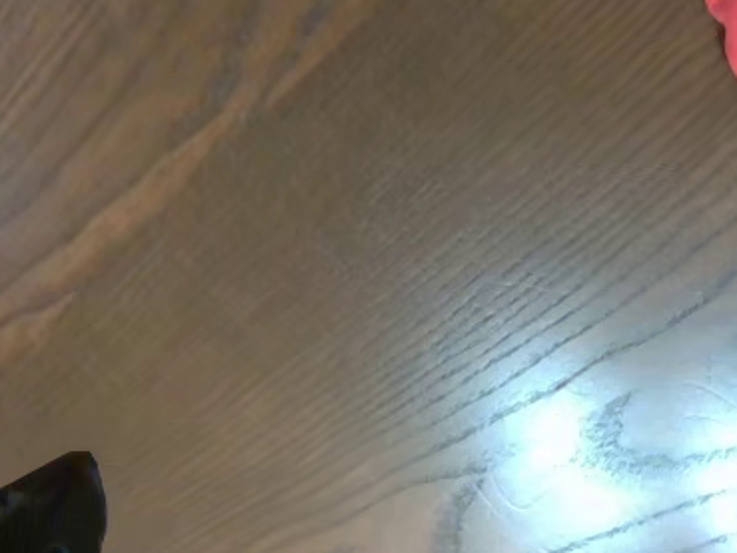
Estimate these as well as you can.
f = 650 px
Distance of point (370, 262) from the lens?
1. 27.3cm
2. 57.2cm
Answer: 1. 27.3cm
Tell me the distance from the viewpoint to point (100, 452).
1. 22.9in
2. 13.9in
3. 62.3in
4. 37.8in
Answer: 2. 13.9in
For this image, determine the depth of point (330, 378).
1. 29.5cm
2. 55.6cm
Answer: 1. 29.5cm
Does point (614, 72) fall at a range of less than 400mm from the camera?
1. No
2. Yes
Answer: 2. Yes
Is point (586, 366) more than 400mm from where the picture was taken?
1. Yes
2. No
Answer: 2. No
